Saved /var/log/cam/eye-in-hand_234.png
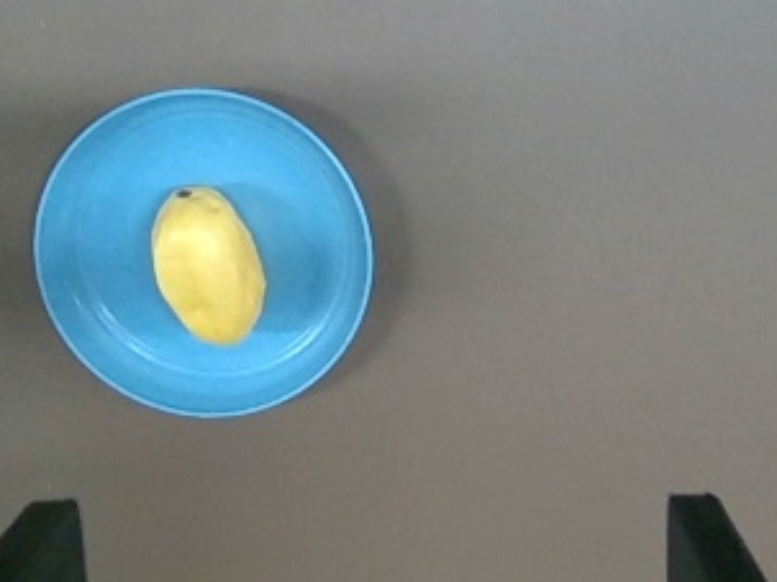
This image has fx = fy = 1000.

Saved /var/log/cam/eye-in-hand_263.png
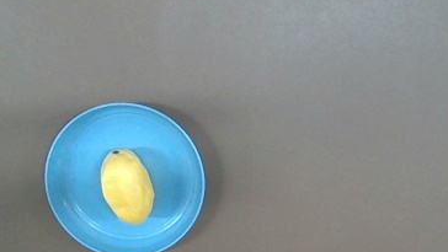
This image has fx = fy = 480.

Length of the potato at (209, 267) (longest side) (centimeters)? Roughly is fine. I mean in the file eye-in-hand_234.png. 9 cm
